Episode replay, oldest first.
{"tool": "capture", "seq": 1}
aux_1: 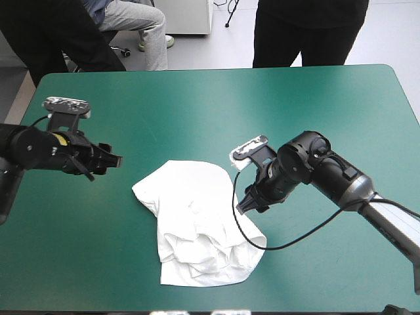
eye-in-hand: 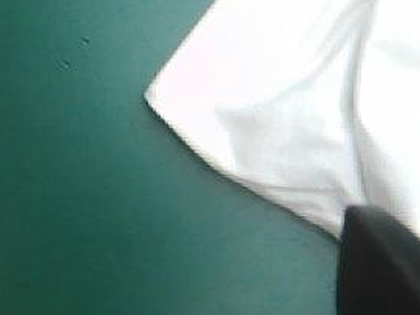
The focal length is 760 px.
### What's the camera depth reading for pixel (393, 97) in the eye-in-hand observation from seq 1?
The depth of pixel (393, 97) in the eye-in-hand observation from seq 1 is 345 millimeters.

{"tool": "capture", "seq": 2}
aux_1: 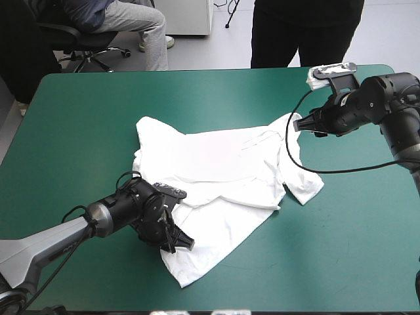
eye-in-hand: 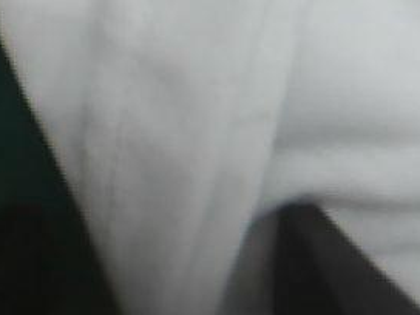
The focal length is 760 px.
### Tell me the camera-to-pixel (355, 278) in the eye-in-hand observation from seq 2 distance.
Pixel (355, 278) in the eye-in-hand observation from seq 2 is at a depth of 96 millimeters.

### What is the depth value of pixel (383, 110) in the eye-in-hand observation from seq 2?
Pixel (383, 110) in the eye-in-hand observation from seq 2 sits 107 millimeters from the camera.

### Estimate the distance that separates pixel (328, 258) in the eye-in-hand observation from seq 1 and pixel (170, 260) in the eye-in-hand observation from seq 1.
The direct distance between pixel (328, 258) in the eye-in-hand observation from seq 1 and pixel (170, 260) in the eye-in-hand observation from seq 1 works out to 68 millimeters.

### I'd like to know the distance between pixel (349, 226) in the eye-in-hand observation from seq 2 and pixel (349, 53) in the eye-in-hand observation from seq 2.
The actual distance between pixel (349, 226) in the eye-in-hand observation from seq 2 and pixel (349, 53) in the eye-in-hand observation from seq 2 is close to 28 millimeters.

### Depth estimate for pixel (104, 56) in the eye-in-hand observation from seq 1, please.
Looking through the camera, pixel (104, 56) in the eye-in-hand observation from seq 1 is about 337 millimeters away.

